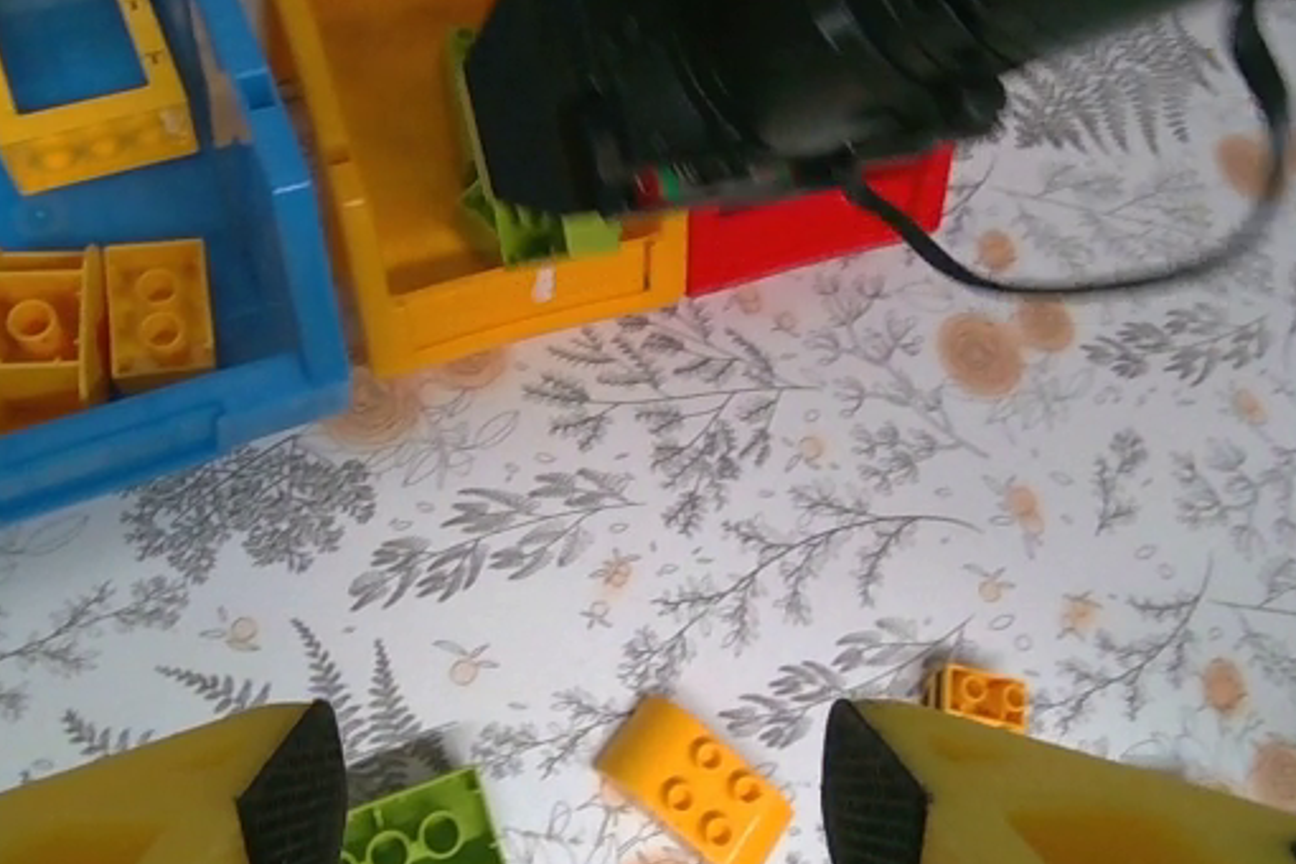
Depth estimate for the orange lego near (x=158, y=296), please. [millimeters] The depth is 334 millimeters.
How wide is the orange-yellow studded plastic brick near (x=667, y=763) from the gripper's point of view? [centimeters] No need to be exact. Somewhere near 3 centimeters.
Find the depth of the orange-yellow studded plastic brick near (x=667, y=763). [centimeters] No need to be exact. Approximately 32 centimeters.
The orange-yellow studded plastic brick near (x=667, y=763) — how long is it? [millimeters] Maybe 61 millimeters.
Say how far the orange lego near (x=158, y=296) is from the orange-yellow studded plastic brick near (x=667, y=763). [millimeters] My estimate is 229 millimeters.
